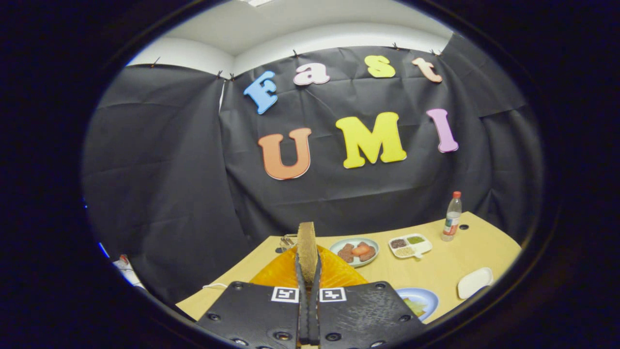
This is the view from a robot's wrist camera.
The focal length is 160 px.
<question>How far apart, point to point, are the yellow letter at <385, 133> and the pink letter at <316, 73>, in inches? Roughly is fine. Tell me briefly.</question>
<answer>I'd say 25 inches.</answer>
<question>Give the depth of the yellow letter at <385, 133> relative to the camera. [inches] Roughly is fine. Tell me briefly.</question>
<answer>It's 30 inches away.</answer>
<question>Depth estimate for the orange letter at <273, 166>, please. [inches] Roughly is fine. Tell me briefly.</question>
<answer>The camera is 35 inches from the orange letter at <273, 166>.</answer>
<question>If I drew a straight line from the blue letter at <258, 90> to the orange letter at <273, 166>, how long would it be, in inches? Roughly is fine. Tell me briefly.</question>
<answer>Roughly 26 inches.</answer>
